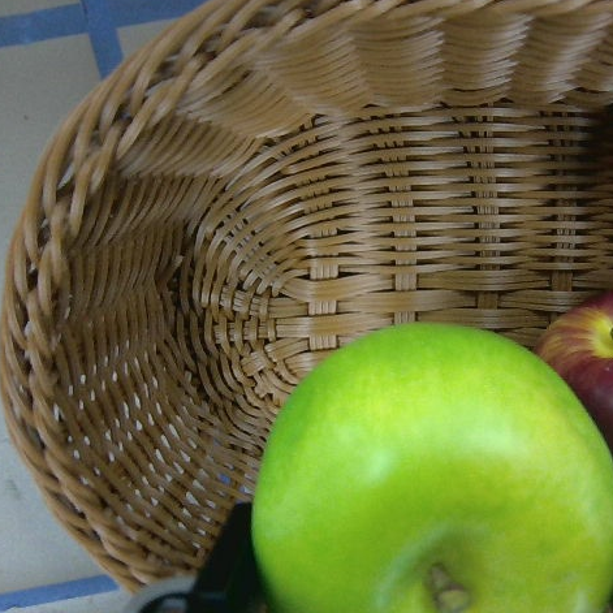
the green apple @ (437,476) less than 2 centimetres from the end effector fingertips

no

